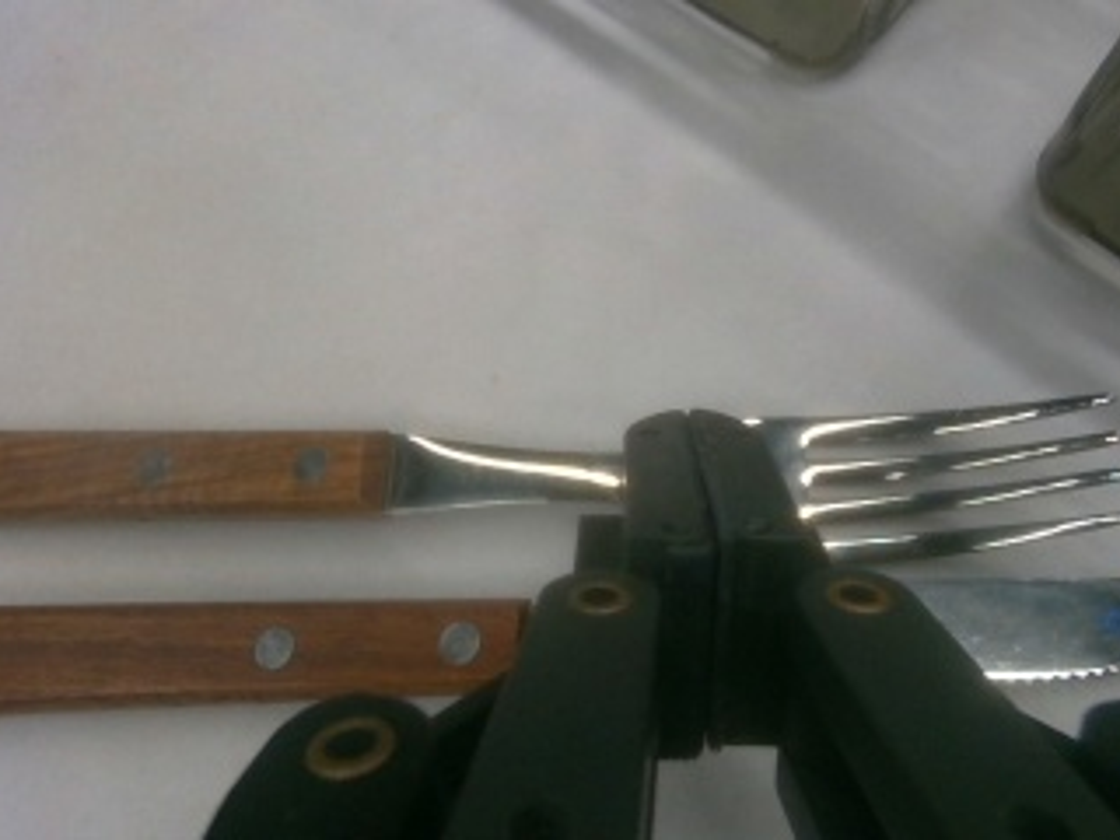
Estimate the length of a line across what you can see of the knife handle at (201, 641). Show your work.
Physical size: about 1.3 cm
Edge pixels: (200, 607), (204, 702)
Apparent size = sqrt((204 - 200)^2 + (702 - 607)^2) = 95 px
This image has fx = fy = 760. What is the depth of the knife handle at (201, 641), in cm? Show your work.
Distance = focal length * physical size / apparent size = 760 * 1.3 / 95 = 10.4 cm
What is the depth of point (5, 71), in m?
0.168
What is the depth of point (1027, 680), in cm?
8.7
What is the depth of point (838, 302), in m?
0.132
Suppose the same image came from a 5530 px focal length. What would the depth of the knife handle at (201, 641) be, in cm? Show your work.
Distance = focal length * physical size / apparent size = 5530 * 1.3 / 95 = 75.7 cm
